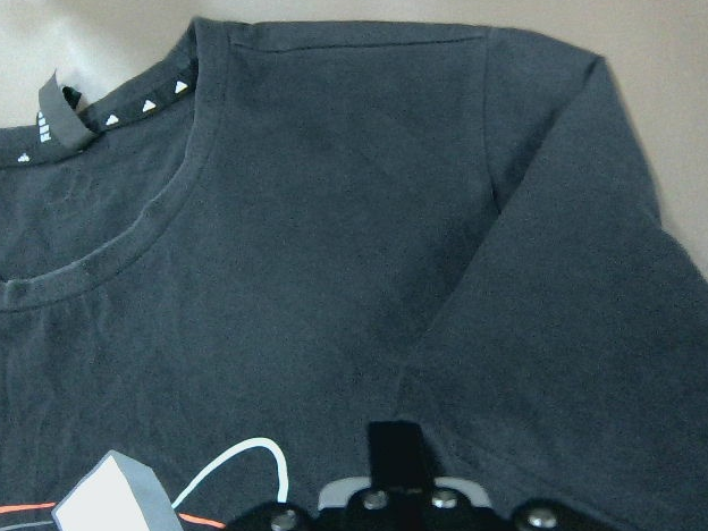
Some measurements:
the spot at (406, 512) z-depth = 0.107 metres
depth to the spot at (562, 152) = 0.204 metres
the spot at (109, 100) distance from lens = 0.253 metres
